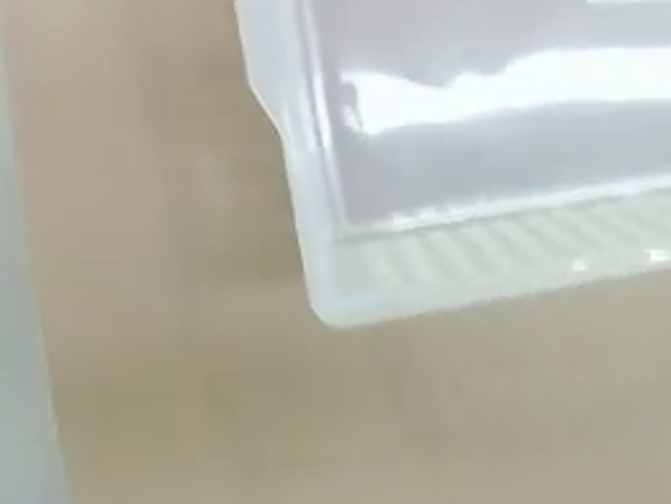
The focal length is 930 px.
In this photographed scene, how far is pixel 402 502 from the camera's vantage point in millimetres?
361

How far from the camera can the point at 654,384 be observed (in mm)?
359

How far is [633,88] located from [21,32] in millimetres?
228

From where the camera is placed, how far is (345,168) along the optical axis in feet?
1.107

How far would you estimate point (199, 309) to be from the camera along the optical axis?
34.3cm

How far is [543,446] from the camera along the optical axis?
0.361 meters

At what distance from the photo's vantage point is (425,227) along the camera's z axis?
341 millimetres

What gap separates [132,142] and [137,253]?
4.0cm

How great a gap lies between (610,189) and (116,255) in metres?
0.187

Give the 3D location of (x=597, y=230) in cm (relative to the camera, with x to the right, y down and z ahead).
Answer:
(8.8, -0.8, 30.4)

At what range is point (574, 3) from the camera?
33.2cm

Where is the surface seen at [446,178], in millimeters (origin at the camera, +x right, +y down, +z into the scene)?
(40, -27, 340)

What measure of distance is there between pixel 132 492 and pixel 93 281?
8.5 centimetres

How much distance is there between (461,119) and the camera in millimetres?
337

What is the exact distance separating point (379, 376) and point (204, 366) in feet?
0.218

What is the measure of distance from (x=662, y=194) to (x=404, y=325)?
11.0 centimetres

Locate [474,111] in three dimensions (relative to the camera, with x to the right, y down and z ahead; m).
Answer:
(0.050, -0.052, 0.337)

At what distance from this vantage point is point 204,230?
1.107ft
